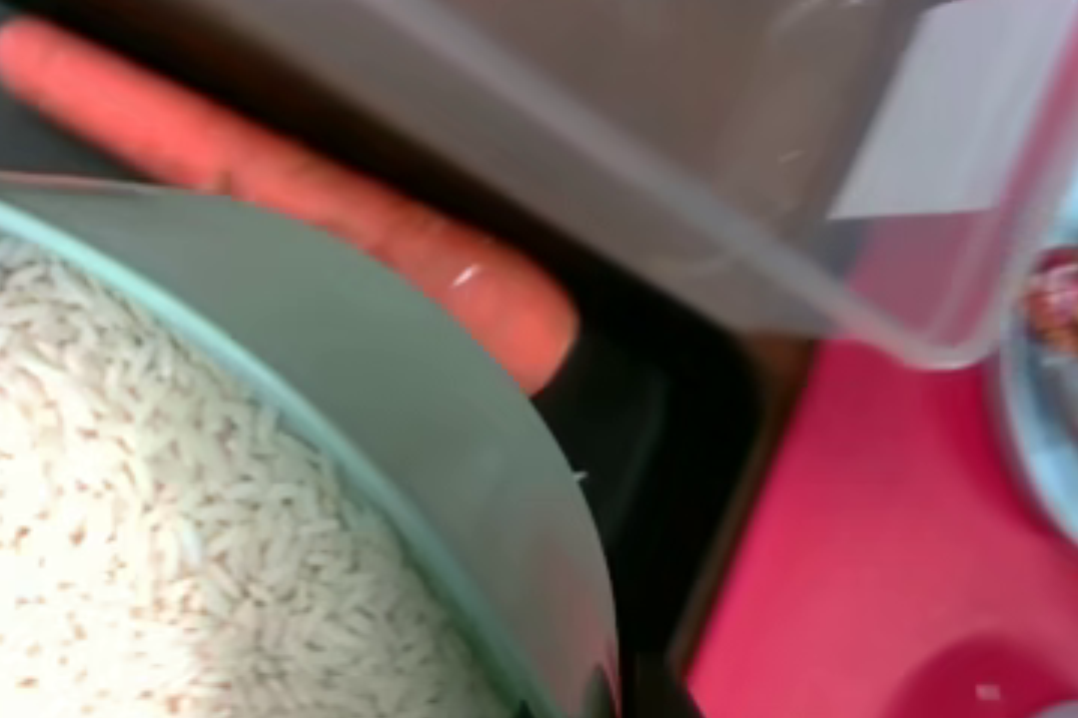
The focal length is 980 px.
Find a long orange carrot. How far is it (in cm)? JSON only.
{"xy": [178, 136], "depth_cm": 22.2}
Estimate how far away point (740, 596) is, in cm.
31.5
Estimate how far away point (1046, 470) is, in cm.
34.9
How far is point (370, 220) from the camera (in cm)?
23.3
